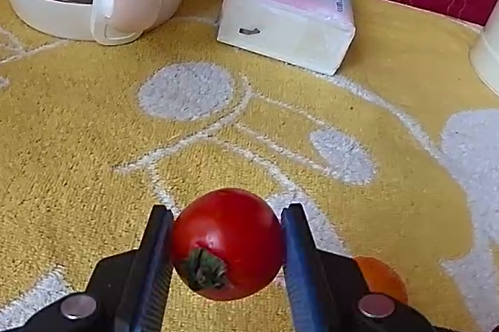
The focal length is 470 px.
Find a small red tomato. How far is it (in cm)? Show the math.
Position in the image: (229, 247)
Edge pixels: (180, 276), (274, 214)
Apparent size = sqrt((274 - 180)^2 + (276 - 214)^2) = 113 px
Physical size: about 2.8 cm
Distance from the camera = focal length * physical size / apparent size = 470 * 2.8 / 113 = 11.6 cm
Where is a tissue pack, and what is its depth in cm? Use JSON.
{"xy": [305, 29], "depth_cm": 31.5}
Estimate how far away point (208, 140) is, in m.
0.248
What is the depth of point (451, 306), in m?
0.195
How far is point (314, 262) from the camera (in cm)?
9.6
